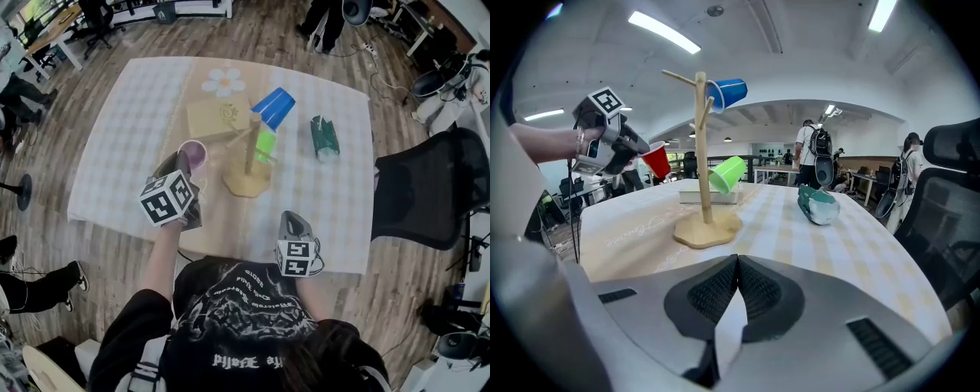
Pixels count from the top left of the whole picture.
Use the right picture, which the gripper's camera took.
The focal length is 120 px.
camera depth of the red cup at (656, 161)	23.4 centimetres
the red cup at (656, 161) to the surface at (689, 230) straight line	17.7 centimetres
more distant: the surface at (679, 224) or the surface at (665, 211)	the surface at (665, 211)
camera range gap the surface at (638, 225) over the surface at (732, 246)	5.3 centimetres
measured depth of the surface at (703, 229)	24.0 centimetres
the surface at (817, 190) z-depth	24.7 centimetres
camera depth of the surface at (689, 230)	23.7 centimetres
